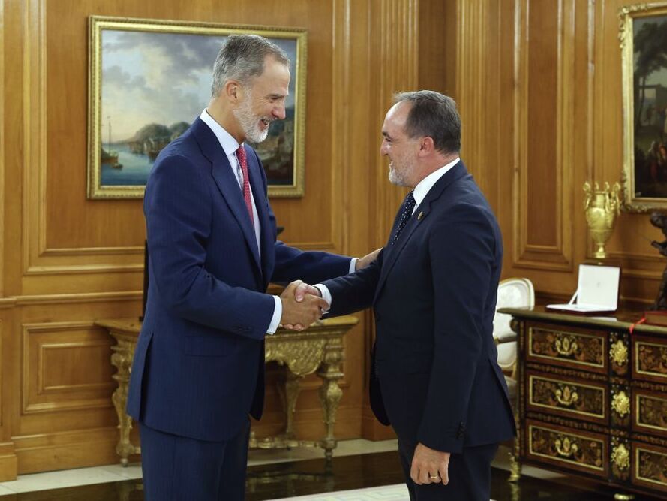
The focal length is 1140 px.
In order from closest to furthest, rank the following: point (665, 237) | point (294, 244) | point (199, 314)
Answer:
point (199, 314), point (665, 237), point (294, 244)

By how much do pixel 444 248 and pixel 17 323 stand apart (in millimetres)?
4003

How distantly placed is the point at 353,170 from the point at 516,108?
1140mm

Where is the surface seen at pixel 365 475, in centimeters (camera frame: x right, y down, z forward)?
(19, 131, 665)

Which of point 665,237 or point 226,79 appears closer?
point 226,79

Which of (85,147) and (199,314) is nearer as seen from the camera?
(199,314)

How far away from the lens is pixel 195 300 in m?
3.23

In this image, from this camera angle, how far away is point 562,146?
22.9 feet

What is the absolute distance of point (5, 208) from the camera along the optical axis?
647 centimetres

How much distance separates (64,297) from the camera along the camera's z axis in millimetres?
6701

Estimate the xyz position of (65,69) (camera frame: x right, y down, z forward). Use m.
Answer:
(-1.56, -1.05, 6.63)

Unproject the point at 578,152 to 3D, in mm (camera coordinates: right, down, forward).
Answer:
(1478, -592, 6892)

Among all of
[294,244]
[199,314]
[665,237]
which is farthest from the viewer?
[294,244]

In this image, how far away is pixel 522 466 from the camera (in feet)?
22.2

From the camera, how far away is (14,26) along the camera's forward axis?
253 inches

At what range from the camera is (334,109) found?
753cm

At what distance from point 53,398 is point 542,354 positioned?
285 cm

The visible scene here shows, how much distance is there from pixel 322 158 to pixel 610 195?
1.94 metres

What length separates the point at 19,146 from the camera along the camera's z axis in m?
6.48

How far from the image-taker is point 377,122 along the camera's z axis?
7.56 m

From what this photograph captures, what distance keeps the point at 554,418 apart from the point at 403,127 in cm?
321

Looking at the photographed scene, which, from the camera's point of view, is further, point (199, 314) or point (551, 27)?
point (551, 27)

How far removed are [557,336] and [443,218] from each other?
3.10 metres
